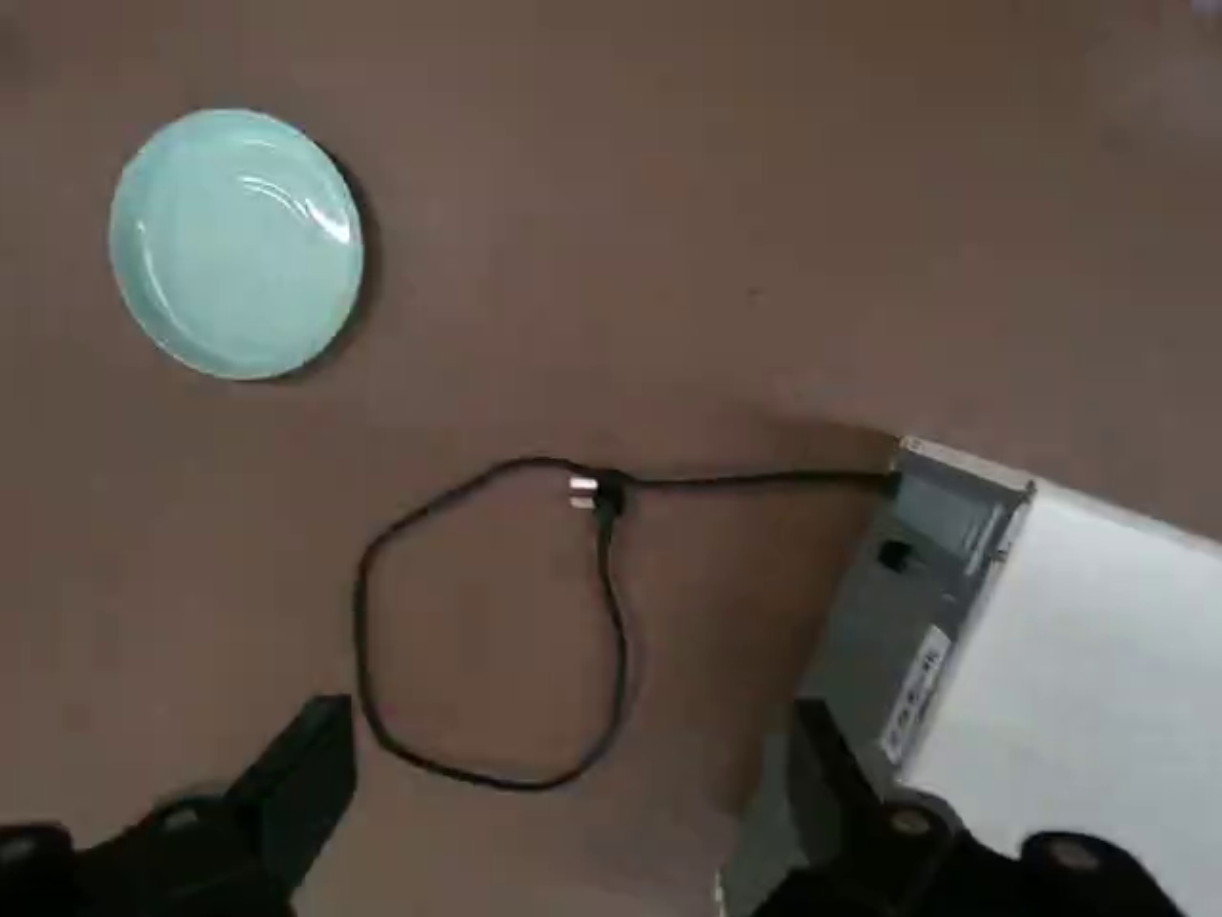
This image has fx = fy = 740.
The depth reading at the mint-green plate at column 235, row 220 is 50.6 centimeters.
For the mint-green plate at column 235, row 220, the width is 18.0 centimeters.
